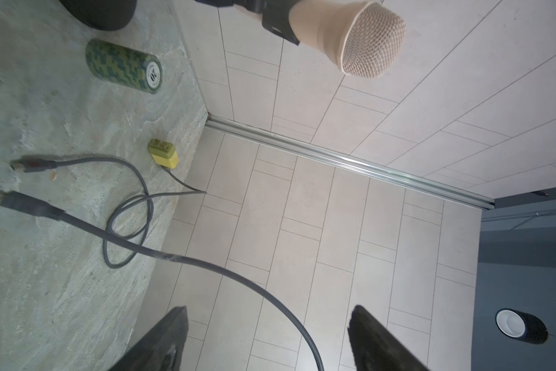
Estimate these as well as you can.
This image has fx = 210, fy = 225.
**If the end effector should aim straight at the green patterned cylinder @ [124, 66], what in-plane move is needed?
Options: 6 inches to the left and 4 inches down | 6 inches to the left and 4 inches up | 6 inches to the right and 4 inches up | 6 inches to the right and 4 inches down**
6 inches to the left and 4 inches up

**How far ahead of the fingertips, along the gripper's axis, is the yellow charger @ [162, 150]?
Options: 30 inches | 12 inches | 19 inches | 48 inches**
12 inches

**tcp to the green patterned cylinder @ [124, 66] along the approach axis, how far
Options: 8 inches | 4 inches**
8 inches

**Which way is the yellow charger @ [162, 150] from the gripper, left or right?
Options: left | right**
left

